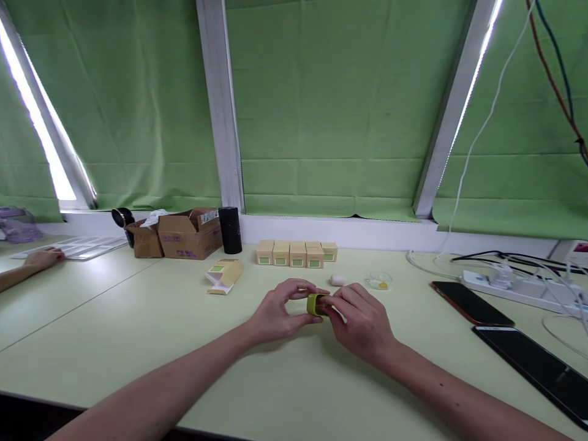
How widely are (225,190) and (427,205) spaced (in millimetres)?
792

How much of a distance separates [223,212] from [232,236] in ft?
0.392

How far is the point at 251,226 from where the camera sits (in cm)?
76.0

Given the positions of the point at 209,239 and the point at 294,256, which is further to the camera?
the point at 209,239

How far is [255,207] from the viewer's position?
861mm

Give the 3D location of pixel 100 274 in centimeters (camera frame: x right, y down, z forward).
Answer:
(-59.9, 22.0, 57.8)

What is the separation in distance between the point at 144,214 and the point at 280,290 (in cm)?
88.5

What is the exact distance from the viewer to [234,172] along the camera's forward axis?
754 millimetres

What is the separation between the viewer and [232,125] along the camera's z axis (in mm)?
690

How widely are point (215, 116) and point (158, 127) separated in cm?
25.0

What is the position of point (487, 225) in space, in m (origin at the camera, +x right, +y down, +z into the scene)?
(0.684, 0.025, 0.730)

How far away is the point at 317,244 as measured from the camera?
667mm

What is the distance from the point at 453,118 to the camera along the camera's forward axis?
0.631 m

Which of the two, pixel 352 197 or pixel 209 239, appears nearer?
pixel 209 239

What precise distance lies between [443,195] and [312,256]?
1.867 ft

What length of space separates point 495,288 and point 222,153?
0.969 metres

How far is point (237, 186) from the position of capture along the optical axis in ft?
2.573

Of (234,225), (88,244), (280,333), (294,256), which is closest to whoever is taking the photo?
(280,333)

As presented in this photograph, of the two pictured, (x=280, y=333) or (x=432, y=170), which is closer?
(x=280, y=333)

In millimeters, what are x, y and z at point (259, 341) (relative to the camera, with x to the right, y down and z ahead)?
(-51, 237, 290)

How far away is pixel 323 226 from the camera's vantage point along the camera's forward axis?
0.742 m

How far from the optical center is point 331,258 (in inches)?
25.94

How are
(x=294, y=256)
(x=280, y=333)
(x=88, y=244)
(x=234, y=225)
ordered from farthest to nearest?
(x=88, y=244)
(x=234, y=225)
(x=294, y=256)
(x=280, y=333)
